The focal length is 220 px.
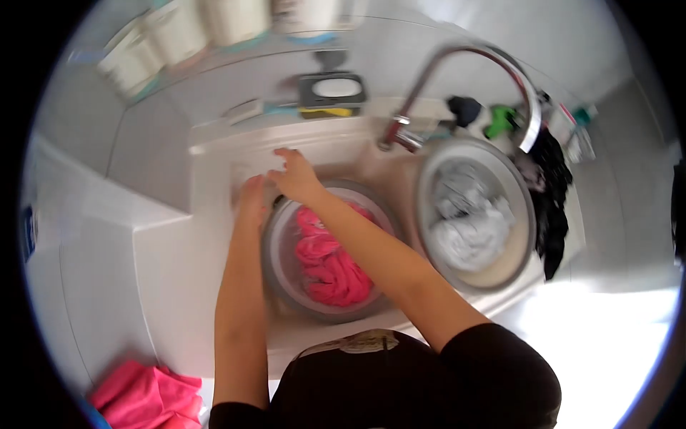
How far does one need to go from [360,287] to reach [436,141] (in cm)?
42.8

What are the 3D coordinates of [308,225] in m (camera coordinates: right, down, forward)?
(-0.128, 0.025, 0.607)

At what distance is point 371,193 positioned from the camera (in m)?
0.711

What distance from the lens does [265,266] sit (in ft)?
1.703

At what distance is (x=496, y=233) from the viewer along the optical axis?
466mm

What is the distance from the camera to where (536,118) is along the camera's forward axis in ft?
0.619

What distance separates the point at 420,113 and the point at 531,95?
0.302 metres

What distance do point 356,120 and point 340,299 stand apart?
18.29 inches

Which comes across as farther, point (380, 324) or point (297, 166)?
point (380, 324)

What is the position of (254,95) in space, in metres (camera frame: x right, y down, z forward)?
(-0.216, -0.261, 0.387)

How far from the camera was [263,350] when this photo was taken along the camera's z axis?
27.4cm

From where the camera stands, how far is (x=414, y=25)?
11.90 inches

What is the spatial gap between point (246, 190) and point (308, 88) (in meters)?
0.232

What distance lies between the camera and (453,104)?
53.9cm

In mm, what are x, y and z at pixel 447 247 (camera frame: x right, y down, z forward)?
(203, 67, 447)

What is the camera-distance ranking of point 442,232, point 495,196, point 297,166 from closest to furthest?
point 297,166, point 442,232, point 495,196

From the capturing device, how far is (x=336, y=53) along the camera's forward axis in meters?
0.322

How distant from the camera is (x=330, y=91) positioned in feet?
1.224

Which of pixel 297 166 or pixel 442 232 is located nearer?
pixel 297 166

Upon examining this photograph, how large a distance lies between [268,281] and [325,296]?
15.9 cm

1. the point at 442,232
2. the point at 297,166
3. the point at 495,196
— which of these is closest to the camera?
the point at 297,166

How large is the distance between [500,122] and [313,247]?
0.720 metres

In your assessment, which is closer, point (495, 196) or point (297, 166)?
point (297, 166)
